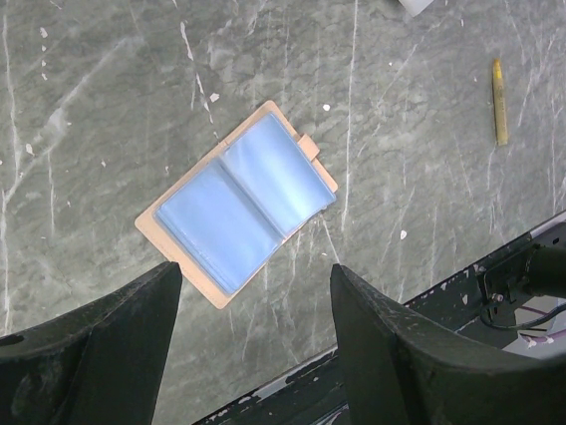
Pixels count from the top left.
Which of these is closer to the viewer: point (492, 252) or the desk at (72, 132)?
The desk at (72, 132)
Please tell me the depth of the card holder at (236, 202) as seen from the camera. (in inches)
12.9 inches
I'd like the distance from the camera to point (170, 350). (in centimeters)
31.1 centimeters
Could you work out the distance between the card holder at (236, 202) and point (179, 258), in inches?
2.6 inches
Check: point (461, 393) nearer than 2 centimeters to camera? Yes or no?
No
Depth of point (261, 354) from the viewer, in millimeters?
349 millimeters
